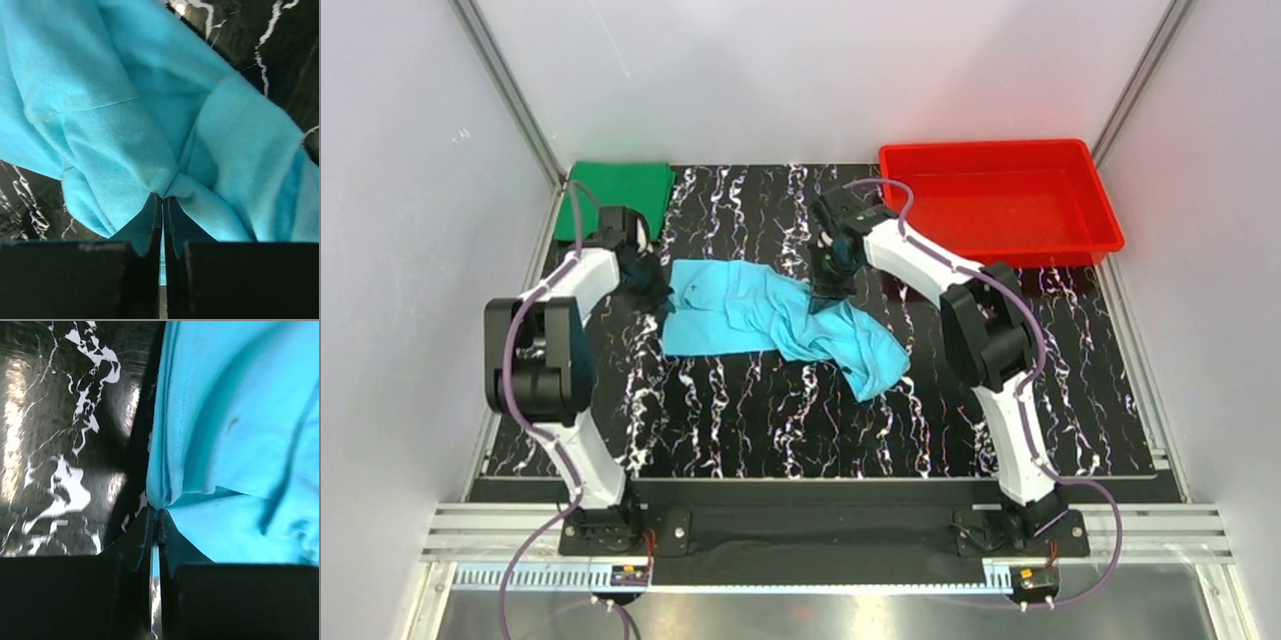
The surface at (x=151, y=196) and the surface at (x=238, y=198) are five centimetres apart.
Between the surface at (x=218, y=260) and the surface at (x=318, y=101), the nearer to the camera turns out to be the surface at (x=218, y=260).
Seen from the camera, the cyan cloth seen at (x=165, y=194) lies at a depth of fourteen centimetres.
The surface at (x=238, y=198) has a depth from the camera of fourteen centimetres.
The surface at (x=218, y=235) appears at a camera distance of fourteen centimetres.
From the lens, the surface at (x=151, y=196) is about thirteen centimetres away.
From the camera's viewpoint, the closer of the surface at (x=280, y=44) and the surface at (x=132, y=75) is the surface at (x=280, y=44).
